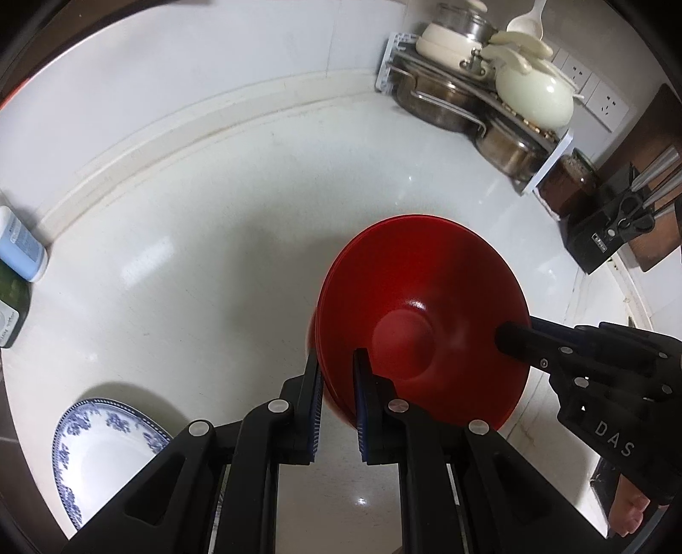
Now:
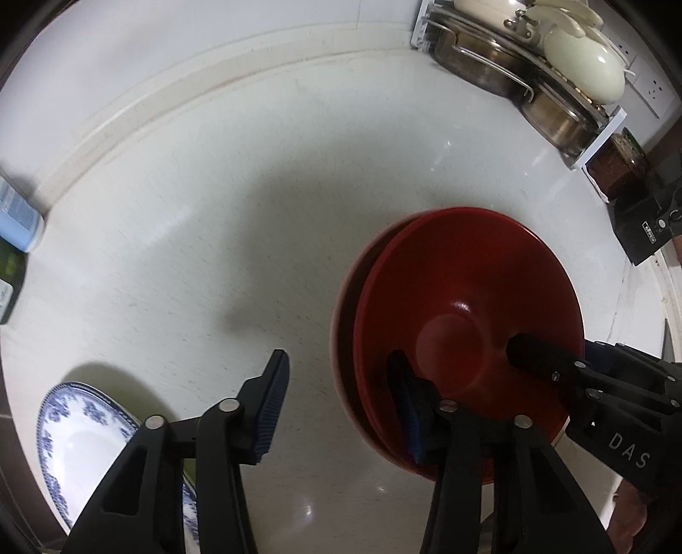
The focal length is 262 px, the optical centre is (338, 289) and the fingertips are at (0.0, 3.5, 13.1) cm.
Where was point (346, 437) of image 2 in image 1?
[330, 442]
